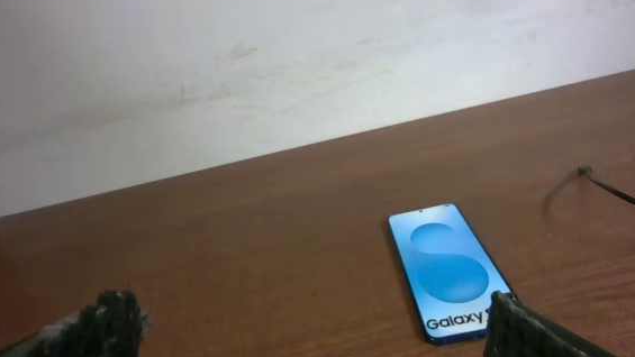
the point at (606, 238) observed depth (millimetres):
314
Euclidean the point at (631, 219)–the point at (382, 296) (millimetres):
240
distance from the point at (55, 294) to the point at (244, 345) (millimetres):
266
